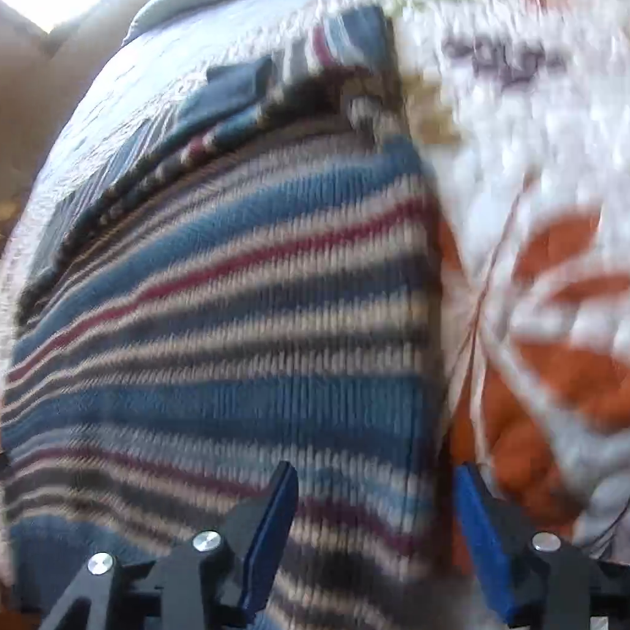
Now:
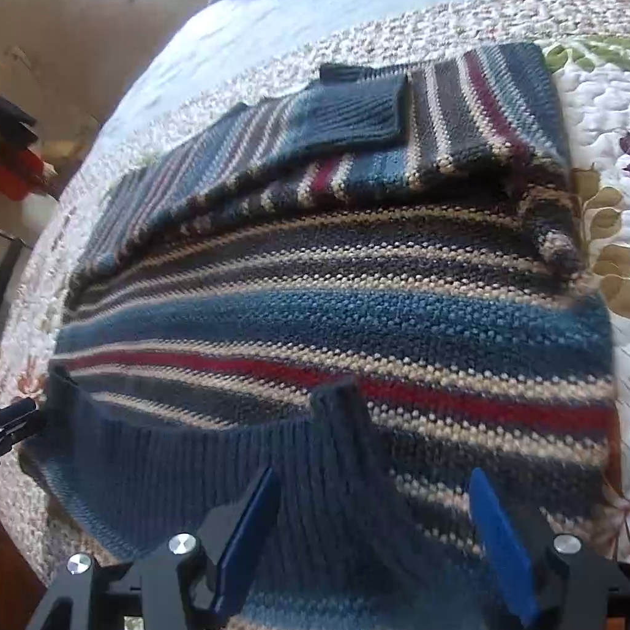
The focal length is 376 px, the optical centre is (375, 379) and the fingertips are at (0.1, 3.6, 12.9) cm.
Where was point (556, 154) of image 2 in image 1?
[365, 61]
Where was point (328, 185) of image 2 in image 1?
[202, 145]
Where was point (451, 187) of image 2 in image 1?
[288, 111]
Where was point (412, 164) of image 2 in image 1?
[260, 107]
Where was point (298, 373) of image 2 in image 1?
[184, 281]
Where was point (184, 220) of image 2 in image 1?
[102, 212]
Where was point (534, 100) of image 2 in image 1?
[358, 35]
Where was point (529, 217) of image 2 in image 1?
[344, 107]
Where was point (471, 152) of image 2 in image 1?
[295, 79]
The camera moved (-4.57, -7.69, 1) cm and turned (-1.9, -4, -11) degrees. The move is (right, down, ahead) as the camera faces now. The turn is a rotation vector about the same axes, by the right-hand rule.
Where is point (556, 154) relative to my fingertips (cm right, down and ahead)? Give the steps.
Same point in image 1: (365, 61)
Lens distortion: too large to triangulate
Depth ≈ 13.5 cm
Right of the camera ≈ 8.3 cm
Down from the camera ≈ -10.3 cm
Offset = (right, down, depth) - fingertips = (8.3, -10.3, 13.5) - (0.1, 3.6, 12.9) = (8.2, -13.9, 0.6) cm
Between the fingers? no
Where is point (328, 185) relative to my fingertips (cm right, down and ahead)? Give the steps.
Same point in image 1: (202, 145)
Lens distortion: too large to triangulate
Depth ≈ 19.0 cm
Right of the camera ≈ -2.7 cm
Down from the camera ≈ -10.9 cm
Offset = (right, down, depth) - fingertips = (-2.7, -10.9, 19.0) - (0.1, 3.6, 12.9) = (-2.8, -14.5, 6.1) cm
Between the fingers? no
